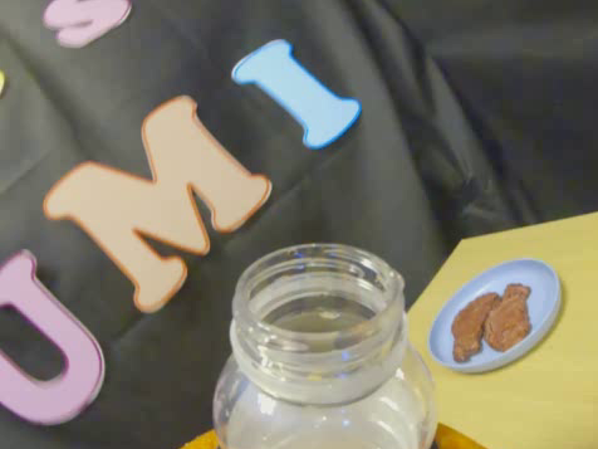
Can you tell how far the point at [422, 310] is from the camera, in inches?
Maybe 26.1 inches.
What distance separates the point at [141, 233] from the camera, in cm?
It's 70.0 centimetres away.
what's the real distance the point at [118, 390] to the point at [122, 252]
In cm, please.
Best guess: 27.7 centimetres.
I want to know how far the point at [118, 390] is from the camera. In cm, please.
The point at [118, 390] sits about 61.2 centimetres away.
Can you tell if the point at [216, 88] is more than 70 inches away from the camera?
No
